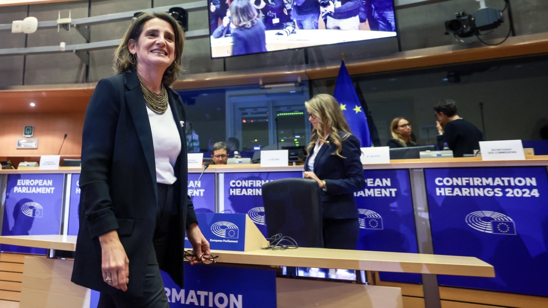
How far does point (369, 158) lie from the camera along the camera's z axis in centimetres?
254

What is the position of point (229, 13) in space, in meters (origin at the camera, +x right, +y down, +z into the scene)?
(-0.70, -2.23, 5.00)

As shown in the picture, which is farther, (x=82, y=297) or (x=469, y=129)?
(x=469, y=129)

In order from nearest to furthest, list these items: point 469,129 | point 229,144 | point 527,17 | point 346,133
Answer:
point 346,133, point 469,129, point 527,17, point 229,144

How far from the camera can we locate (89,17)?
239 inches

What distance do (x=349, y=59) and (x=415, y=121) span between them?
1391mm

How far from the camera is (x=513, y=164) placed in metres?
2.10

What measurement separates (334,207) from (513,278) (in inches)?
48.6

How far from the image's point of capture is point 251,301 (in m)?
1.15

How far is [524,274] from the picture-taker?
6.44 feet

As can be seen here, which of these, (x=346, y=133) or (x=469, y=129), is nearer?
(x=346, y=133)

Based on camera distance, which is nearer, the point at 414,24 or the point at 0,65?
the point at 414,24

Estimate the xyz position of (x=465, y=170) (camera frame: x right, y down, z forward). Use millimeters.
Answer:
(1359, 120, 2240)

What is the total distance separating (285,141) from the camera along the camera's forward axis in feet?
18.2

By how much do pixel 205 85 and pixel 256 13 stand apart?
1.52 meters

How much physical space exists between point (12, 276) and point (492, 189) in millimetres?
3859

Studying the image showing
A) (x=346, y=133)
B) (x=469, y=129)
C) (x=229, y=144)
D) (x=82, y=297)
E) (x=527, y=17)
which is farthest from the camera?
(x=229, y=144)

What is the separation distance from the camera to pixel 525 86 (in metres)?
4.37

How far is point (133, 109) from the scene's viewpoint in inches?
34.9

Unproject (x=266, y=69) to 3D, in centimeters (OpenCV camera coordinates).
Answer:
(-13, -136, 507)

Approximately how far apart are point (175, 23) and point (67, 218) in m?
2.89

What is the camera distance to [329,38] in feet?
15.1

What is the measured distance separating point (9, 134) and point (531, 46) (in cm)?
986
